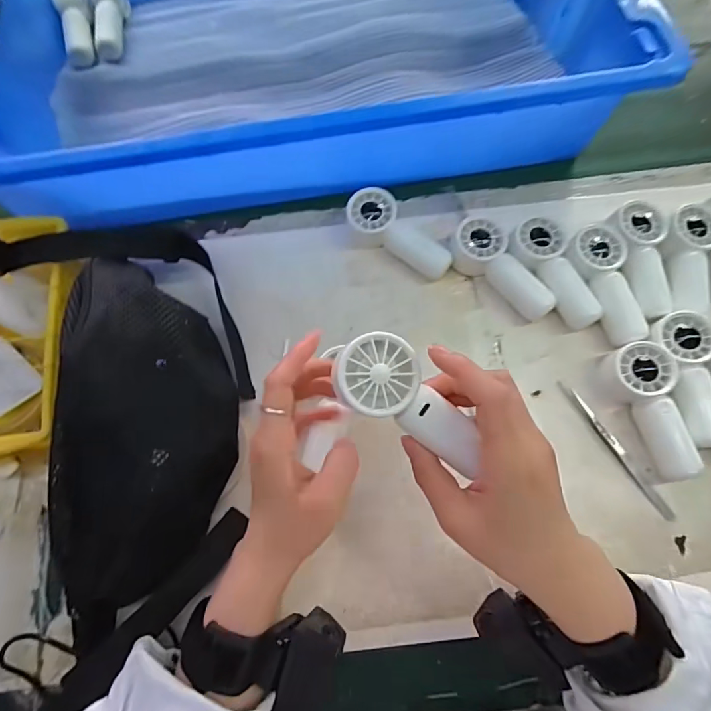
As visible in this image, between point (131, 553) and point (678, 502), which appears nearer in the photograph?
point (131, 553)

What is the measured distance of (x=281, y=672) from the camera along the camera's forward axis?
0.261 m

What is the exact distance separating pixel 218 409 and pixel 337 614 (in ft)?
0.596

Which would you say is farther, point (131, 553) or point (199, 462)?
point (199, 462)

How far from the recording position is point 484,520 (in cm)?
23.2

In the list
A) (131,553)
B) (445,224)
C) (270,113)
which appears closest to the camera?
(131,553)

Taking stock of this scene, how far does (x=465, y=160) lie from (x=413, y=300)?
0.682 feet

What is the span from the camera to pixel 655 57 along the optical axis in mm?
408

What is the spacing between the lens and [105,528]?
0.275 meters

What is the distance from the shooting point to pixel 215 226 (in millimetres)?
448

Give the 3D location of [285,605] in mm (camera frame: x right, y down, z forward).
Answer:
(-53, 186, 318)

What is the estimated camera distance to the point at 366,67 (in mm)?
536

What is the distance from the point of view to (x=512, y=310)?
0.421m

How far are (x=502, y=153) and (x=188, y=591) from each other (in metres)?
0.522

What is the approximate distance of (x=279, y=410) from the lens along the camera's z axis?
0.259m

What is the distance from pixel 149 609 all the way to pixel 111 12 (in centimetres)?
66.1

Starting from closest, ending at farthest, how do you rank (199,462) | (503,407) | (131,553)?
(503,407)
(131,553)
(199,462)

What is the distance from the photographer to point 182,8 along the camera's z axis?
0.570 meters

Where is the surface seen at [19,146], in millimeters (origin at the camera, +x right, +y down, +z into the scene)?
(-326, -202, 407)

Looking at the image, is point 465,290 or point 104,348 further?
point 465,290

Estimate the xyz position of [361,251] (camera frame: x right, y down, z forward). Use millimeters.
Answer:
(4, -101, 433)

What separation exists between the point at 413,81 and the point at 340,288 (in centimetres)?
28.4

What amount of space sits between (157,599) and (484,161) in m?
0.527
